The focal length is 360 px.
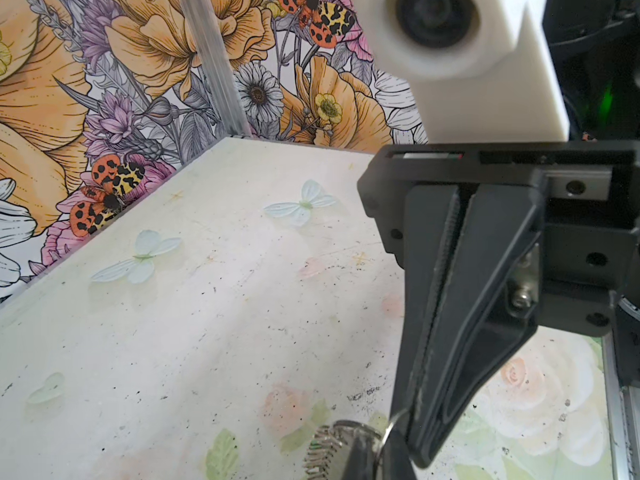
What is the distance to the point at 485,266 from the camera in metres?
0.098

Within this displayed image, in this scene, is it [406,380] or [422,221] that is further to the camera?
[422,221]

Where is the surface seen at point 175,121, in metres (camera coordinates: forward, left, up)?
(0.775, 0.275, 0.218)

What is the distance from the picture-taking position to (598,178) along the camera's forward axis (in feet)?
0.326

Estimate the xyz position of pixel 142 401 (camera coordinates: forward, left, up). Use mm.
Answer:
(391, 173, -152)

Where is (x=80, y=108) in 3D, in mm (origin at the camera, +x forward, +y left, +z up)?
(625, 357, 187)

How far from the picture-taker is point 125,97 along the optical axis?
0.683 meters

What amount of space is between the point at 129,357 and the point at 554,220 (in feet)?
1.482

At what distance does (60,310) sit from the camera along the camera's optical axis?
1.696ft

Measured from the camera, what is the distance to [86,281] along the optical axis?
21.60 inches

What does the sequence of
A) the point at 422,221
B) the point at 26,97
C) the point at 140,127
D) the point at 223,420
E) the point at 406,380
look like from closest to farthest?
the point at 406,380
the point at 422,221
the point at 223,420
the point at 26,97
the point at 140,127

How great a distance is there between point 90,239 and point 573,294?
0.705m

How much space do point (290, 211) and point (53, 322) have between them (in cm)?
32.3

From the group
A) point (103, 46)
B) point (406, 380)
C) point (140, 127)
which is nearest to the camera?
point (406, 380)

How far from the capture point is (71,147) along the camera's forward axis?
62.3cm

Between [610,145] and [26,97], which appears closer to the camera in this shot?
[610,145]

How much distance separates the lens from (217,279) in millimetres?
502

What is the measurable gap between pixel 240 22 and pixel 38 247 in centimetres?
50.0

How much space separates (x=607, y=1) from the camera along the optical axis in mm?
127

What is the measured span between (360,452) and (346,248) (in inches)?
16.42

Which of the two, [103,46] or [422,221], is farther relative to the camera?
[103,46]

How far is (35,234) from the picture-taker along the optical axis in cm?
60.3

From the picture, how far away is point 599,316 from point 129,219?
67.3cm
